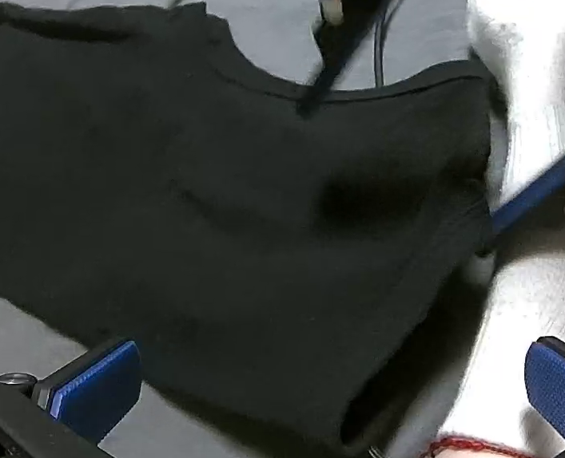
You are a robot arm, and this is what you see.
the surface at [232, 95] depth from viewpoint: 13.1 in
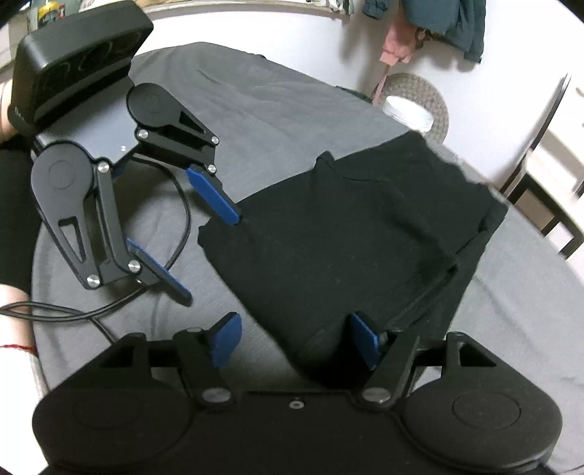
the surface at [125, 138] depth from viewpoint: 5.3 in
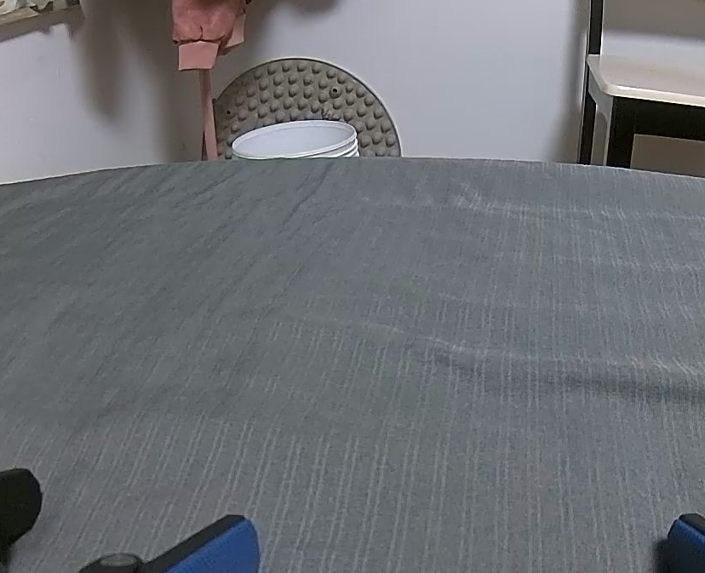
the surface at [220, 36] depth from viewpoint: 48.0 in
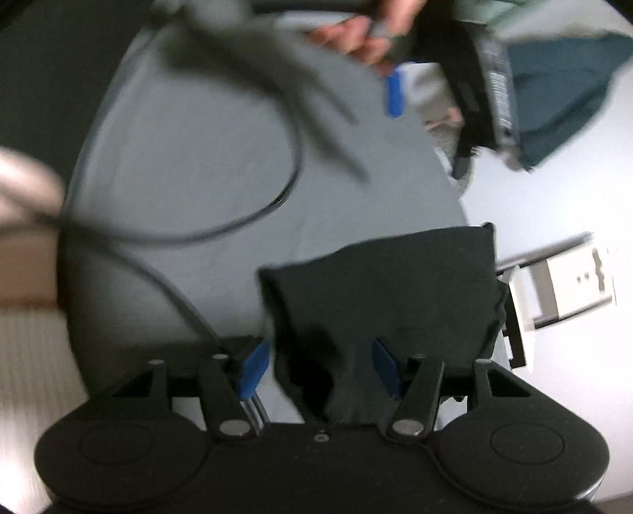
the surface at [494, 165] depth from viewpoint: 50.0 in
